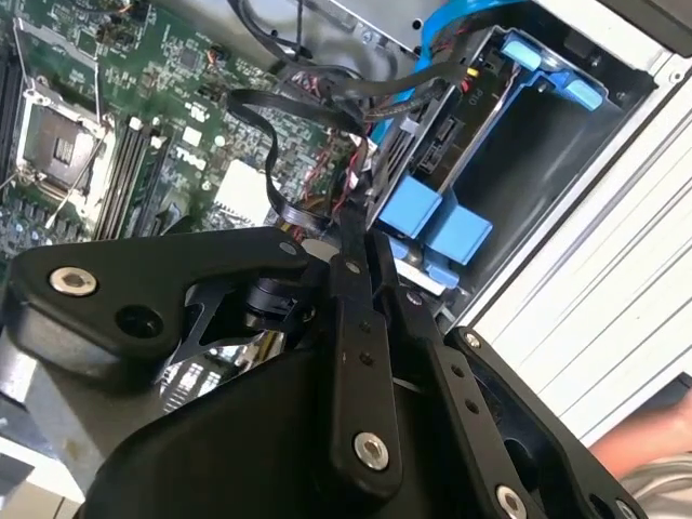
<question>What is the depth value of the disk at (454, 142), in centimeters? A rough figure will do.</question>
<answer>20 cm</answer>
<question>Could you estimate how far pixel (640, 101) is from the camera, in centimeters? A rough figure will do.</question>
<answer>18 cm</answer>
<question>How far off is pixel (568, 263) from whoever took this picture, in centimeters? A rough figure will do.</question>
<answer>38 cm</answer>
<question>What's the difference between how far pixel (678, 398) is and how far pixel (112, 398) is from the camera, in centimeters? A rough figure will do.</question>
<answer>46 cm</answer>
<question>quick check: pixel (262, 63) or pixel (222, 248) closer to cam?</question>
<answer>Pixel (222, 248)</answer>
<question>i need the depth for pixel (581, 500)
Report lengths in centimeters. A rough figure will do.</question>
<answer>8 cm</answer>
